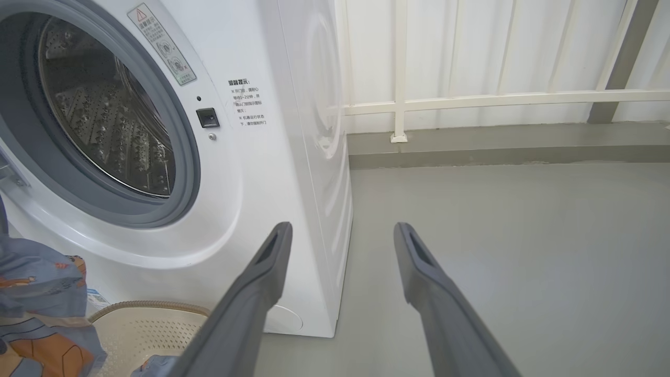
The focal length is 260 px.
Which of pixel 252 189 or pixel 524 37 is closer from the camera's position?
pixel 252 189

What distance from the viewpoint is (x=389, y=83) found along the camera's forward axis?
3.362ft

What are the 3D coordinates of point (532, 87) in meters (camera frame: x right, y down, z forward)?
(0.788, -0.401, 0.993)

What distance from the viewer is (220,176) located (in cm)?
33.7

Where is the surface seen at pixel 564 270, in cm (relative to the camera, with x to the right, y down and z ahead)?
(52.6, 19.1, 56.7)

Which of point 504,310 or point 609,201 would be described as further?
point 609,201

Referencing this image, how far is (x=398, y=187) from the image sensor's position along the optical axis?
0.938 meters

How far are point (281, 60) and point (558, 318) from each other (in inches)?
26.26

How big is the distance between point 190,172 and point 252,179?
3.83 inches

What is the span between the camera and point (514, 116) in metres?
1.094

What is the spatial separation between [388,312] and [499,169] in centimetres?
73.6

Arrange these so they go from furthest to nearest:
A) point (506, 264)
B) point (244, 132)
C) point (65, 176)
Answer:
1. point (506, 264)
2. point (65, 176)
3. point (244, 132)

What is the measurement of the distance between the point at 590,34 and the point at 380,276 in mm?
1150

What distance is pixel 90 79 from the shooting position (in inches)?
21.26

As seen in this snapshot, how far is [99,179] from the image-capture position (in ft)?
1.478

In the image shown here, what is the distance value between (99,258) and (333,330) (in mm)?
456

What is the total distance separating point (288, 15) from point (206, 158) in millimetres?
196

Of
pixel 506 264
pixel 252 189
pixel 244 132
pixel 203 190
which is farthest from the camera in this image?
pixel 506 264

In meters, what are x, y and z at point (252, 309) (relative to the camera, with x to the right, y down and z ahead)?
(-0.020, 0.029, 0.060)

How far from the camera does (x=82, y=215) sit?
0.423 meters

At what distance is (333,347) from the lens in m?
0.499

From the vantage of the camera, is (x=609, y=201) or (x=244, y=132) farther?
(x=609, y=201)

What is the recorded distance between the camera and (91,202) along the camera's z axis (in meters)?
0.411
